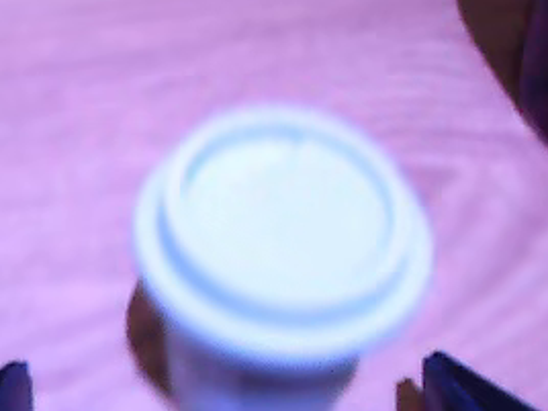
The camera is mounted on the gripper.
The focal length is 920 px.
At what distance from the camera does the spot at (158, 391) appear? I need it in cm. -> 13.9 cm or so.
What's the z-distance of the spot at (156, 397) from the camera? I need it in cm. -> It's 13.8 cm away.
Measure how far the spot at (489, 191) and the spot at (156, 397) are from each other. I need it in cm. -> I'd say 7.7 cm.
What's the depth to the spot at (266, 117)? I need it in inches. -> Roughly 4.8 in from the viewpoint.
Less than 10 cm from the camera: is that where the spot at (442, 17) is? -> No
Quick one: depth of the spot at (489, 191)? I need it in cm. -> About 17.7 cm.
